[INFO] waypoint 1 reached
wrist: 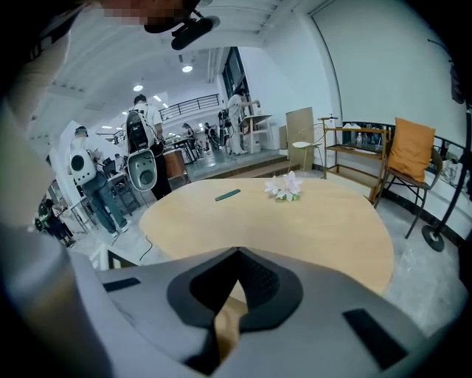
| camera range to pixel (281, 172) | 1.70 m. |
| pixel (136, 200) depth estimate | 1.85 m. |
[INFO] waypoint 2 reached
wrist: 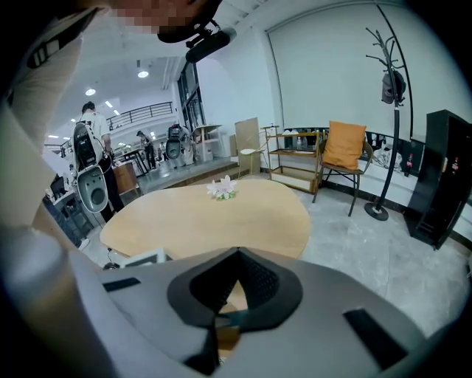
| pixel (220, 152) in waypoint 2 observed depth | 2.65 m. |
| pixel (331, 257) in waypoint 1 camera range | 0.16 m. |
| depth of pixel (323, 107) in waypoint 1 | 1.05 m. |
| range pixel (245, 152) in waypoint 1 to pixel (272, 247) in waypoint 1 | 2.70 m. |
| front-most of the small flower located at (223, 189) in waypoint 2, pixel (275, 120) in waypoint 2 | The small flower located at (223, 189) in waypoint 2. |
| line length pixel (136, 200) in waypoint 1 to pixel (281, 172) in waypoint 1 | 2.87 m. |
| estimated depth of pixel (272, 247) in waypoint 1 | 0.22 m. |
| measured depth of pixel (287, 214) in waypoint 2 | 0.32 m. |
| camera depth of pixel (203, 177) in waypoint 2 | 1.93 m. |
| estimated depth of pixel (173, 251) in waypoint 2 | 0.25 m. |
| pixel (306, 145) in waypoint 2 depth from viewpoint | 1.47 m. |
